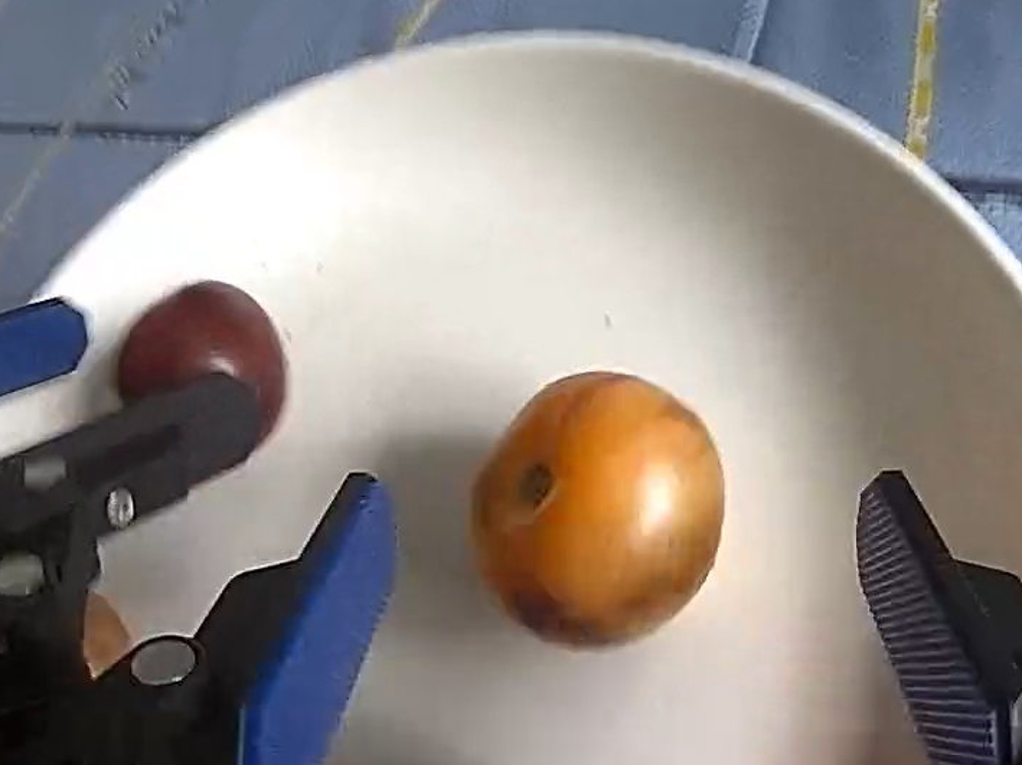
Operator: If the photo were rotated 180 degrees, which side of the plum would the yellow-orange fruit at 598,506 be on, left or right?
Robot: left
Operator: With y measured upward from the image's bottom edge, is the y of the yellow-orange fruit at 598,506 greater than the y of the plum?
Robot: no
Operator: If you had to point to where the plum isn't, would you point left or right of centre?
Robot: right
